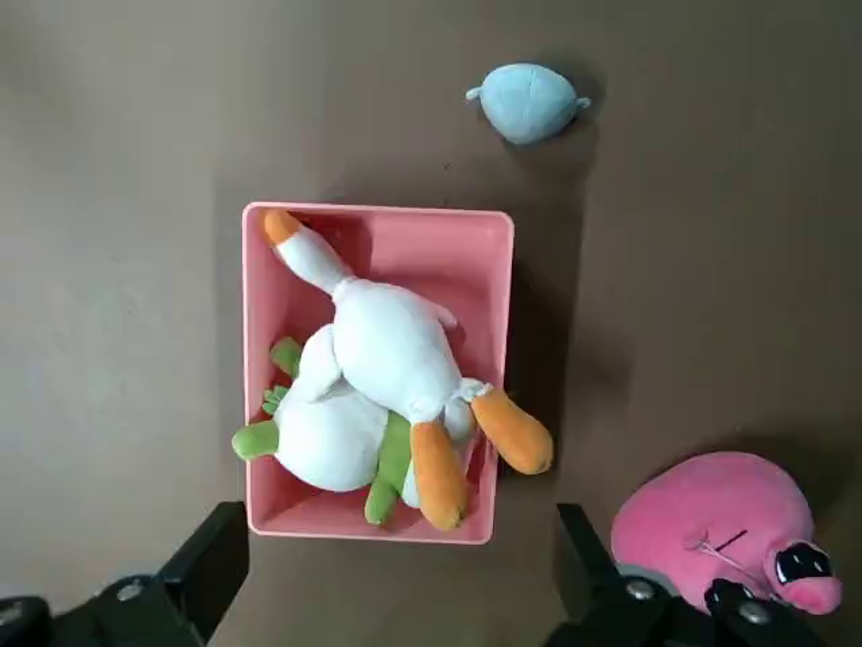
To get my fingers lined up with the box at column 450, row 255, which way and how far do I move sideways? Use m. Leave out the unit. Count right as positive.

0.026

How much reach is still needed along the approach axis to get level with the box? Use m. Leave out the unit.

0.420

Up or down in the image to point at the box?

up

